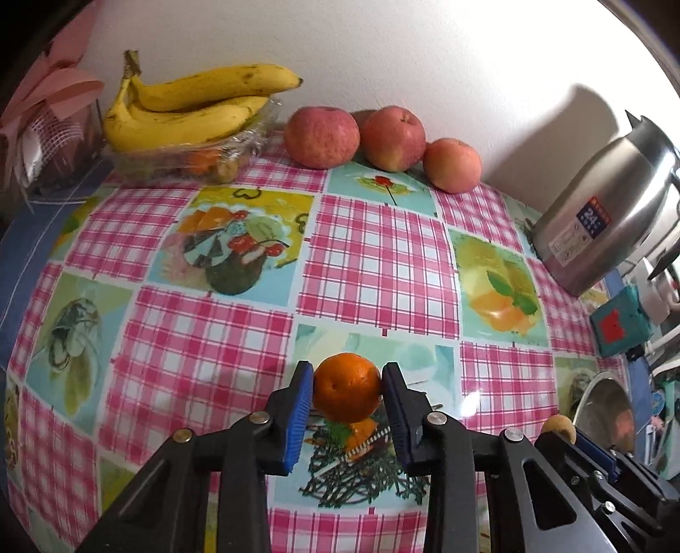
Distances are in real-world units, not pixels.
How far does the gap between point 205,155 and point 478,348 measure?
29.2 cm

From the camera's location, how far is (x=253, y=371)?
0.149 meters

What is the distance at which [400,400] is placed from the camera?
0.093 meters

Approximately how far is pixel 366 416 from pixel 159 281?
170 mm

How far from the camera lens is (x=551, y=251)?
0.254 metres

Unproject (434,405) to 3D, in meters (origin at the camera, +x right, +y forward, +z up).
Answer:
(0.061, 0.160, -0.071)

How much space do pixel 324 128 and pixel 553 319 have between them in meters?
0.314

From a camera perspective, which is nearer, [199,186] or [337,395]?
[337,395]

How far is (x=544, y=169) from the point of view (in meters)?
0.276

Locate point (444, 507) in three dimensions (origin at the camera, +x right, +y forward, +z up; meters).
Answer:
(0.023, 0.043, -0.048)

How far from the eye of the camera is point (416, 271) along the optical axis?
20.7cm

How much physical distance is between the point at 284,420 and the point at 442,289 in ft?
0.548

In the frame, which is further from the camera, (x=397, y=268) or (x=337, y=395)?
(x=397, y=268)

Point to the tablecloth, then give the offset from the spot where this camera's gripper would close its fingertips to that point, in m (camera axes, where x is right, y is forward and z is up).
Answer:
(213, 340), offset (-0.084, 0.021, 0.008)

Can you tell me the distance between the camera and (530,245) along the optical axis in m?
0.280

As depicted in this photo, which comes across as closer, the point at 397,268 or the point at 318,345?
the point at 318,345

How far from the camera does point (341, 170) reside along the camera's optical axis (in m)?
0.262

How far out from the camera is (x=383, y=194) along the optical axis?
25.1cm
